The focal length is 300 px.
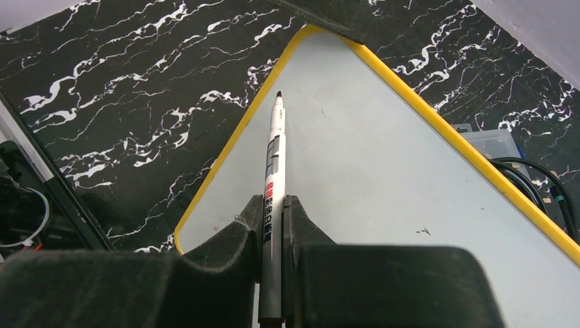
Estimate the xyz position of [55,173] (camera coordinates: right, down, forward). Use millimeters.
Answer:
(-284, 8, 355)

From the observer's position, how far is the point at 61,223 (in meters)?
0.34

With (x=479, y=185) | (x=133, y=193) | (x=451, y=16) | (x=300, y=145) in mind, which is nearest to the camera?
(x=479, y=185)

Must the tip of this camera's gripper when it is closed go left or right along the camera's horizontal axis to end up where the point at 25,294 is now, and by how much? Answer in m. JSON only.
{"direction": "left", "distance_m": 0.020}

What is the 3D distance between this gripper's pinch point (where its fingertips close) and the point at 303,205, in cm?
6.5

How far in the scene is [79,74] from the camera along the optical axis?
0.40m

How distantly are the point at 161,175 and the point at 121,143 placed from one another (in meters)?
0.07

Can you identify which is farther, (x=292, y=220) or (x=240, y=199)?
(x=240, y=199)

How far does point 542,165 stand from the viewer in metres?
0.44

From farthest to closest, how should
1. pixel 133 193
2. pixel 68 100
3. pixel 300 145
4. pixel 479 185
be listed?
pixel 68 100, pixel 133 193, pixel 300 145, pixel 479 185

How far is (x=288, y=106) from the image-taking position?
0.20m

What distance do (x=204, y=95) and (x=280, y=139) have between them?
28.9 centimetres

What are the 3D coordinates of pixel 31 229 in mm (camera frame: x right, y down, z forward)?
(-274, 66, 309)

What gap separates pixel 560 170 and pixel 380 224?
1.436ft

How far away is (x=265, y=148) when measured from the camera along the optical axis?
21.7 centimetres

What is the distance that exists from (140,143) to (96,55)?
154mm

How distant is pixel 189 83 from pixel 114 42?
0.427 ft

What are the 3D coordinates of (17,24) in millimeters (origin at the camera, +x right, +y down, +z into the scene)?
(-387, -202, 417)

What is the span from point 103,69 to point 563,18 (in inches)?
28.14

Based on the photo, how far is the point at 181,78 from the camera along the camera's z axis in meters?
0.42

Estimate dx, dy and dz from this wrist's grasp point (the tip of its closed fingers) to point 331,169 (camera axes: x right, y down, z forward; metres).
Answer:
(0.034, -0.016, 0.042)

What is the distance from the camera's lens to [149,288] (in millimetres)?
31

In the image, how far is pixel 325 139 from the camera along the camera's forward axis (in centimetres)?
18.8

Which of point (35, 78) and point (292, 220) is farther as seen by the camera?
point (35, 78)

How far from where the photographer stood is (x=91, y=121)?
1.252 ft

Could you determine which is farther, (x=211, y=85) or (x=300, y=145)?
(x=211, y=85)

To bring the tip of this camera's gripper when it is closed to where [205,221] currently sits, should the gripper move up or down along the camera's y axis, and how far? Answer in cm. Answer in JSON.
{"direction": "down", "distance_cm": 3.3}
